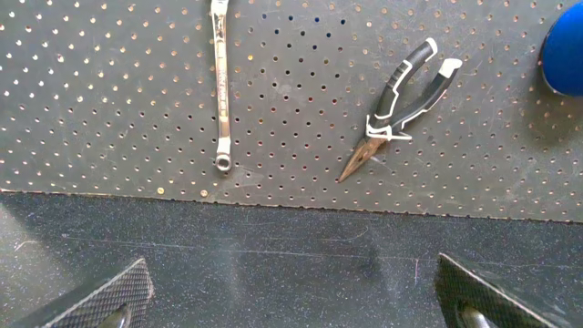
* **the pliers seen at x=385, y=126 camera range:** 304 mm
* **the blue tape roll seen at x=563, y=44 forward distance from tips along the gripper's pointing direction:** 246 mm
* **the wrench seen at x=217, y=27 depth along approach from the gripper tips:** 236 mm
